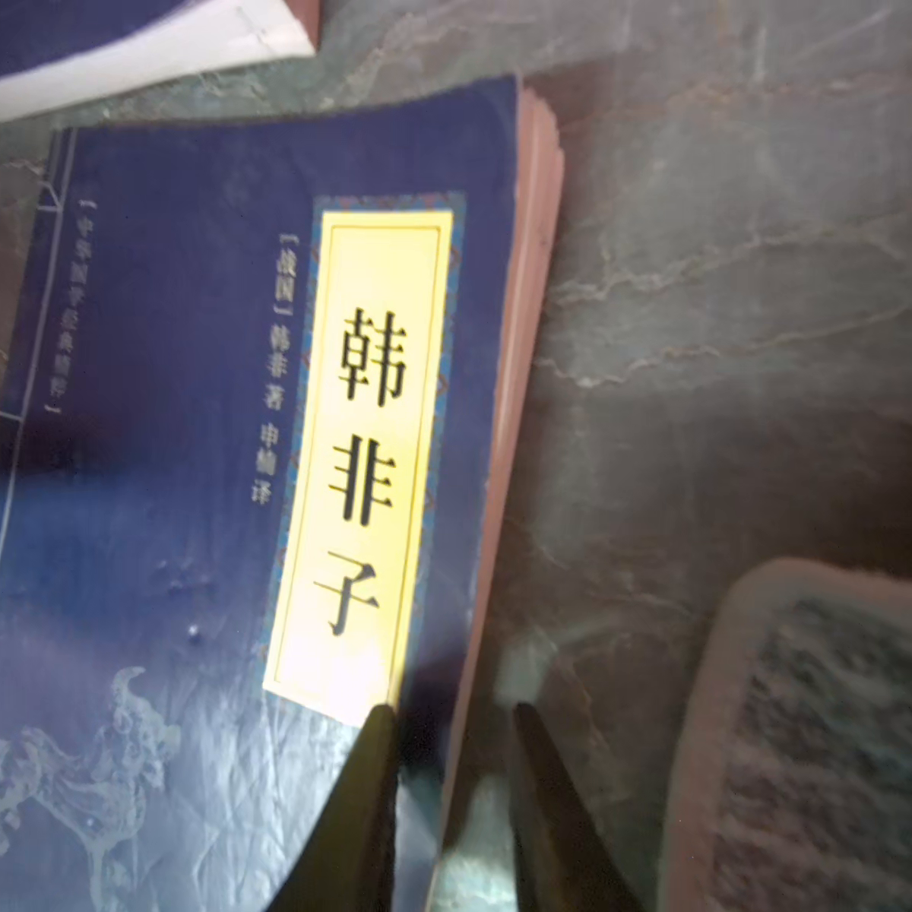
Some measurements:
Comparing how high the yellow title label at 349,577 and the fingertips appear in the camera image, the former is higher.
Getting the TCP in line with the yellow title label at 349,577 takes 0.021 meters to the left and 0.022 meters up.
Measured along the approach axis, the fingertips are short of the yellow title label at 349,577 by 0.017 meters.
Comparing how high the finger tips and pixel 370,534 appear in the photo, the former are lower.
